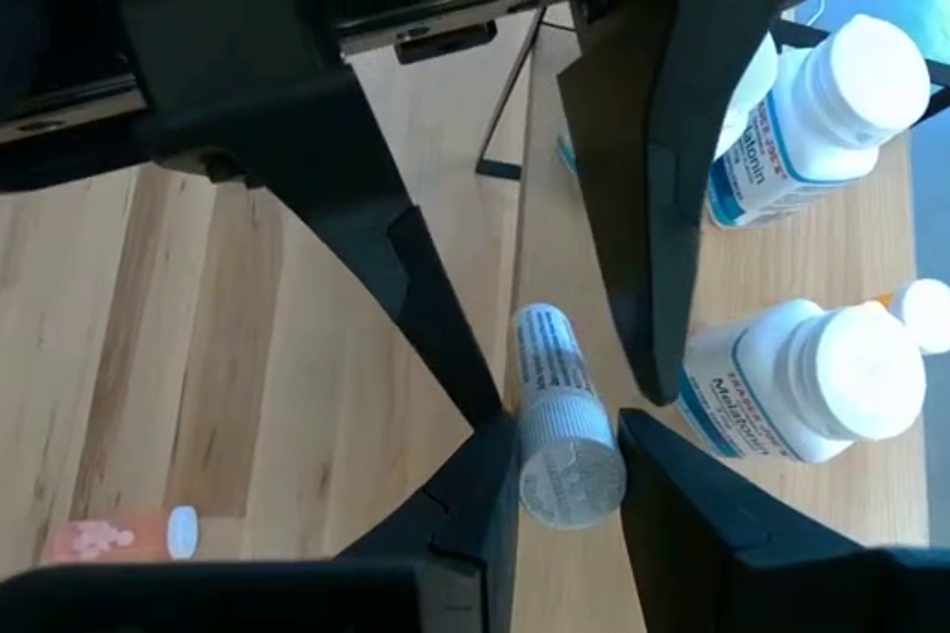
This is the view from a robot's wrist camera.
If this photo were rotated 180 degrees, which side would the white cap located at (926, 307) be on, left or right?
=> left
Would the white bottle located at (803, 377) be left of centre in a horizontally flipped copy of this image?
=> yes
